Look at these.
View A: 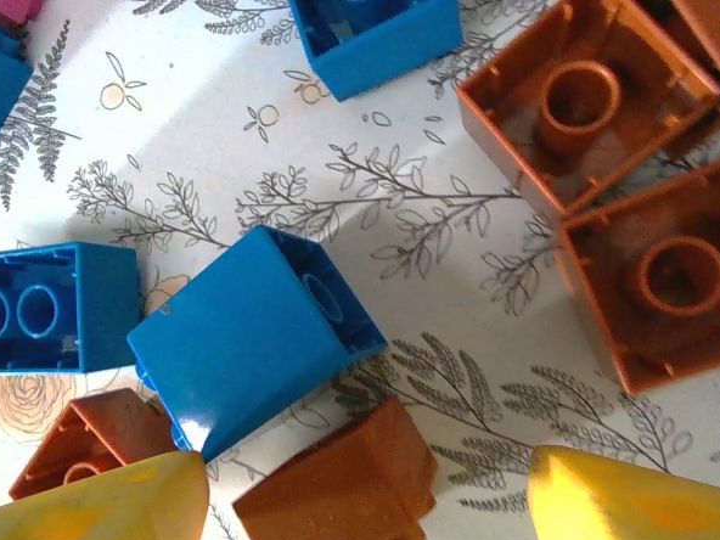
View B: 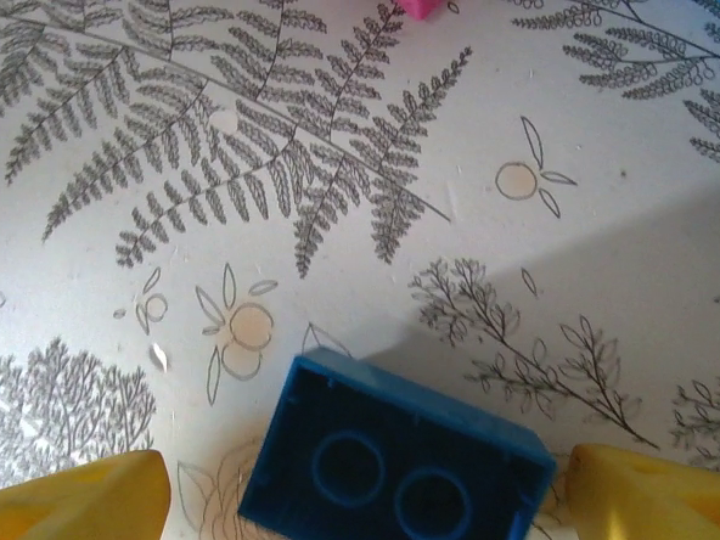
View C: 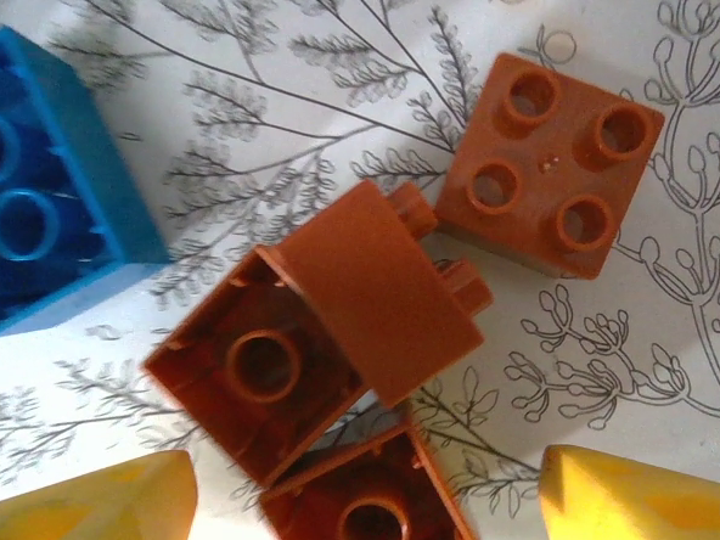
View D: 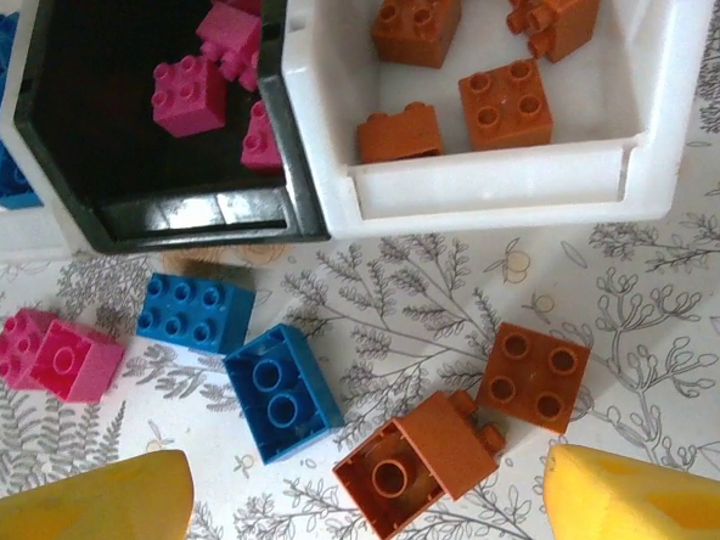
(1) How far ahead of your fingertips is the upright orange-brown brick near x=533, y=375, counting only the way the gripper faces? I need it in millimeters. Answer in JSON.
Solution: {"value_mm": 67}
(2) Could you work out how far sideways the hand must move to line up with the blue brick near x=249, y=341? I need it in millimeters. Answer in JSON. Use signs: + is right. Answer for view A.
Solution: {"right_mm": -22}
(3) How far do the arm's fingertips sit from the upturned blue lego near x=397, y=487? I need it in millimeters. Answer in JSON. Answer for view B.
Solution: {"value_mm": 10}
